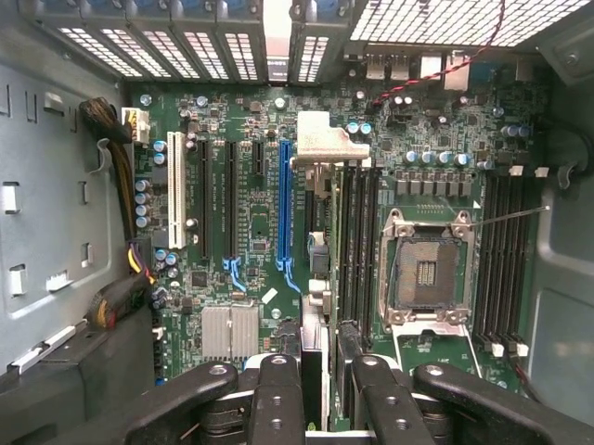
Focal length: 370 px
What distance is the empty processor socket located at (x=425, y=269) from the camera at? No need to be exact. about 12 in
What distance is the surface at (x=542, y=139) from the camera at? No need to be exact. about 11 in
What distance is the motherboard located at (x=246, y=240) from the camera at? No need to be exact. about 11 in
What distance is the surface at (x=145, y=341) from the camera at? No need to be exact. about 10 in
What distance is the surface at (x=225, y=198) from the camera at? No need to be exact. about 11 in
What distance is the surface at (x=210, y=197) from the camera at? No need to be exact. about 11 in
